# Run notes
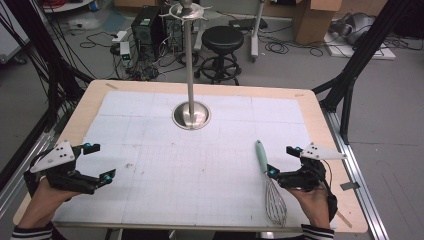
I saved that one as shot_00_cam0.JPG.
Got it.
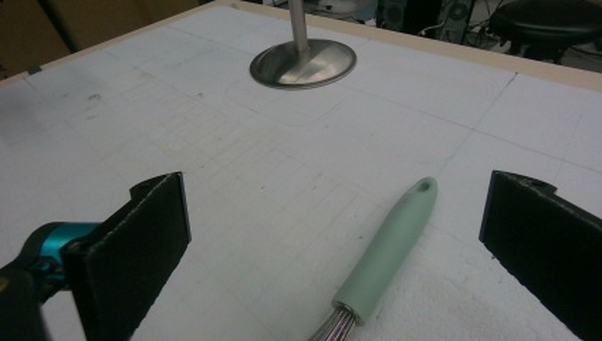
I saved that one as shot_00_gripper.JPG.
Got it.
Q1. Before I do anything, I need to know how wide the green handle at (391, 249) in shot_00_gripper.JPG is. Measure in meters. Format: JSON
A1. {"value_m": 0.022}

